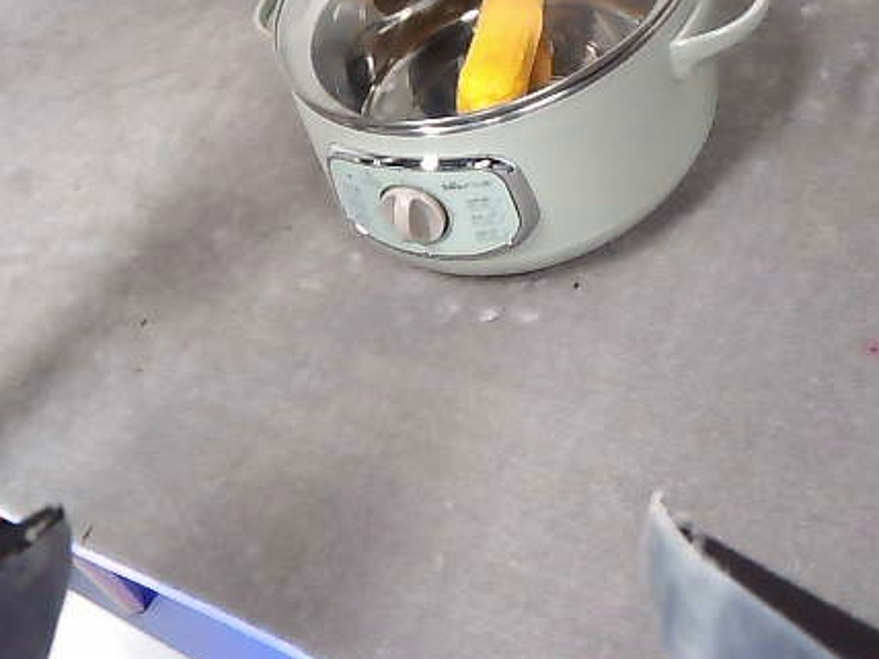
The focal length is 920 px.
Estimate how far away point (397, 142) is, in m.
0.47
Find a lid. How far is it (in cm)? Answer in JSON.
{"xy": [372, 42], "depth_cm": 58.4}
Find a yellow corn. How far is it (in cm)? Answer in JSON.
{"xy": [502, 56], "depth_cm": 50.0}
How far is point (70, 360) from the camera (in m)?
0.65
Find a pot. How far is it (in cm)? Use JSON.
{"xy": [528, 181], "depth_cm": 47.6}
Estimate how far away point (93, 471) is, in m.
0.58
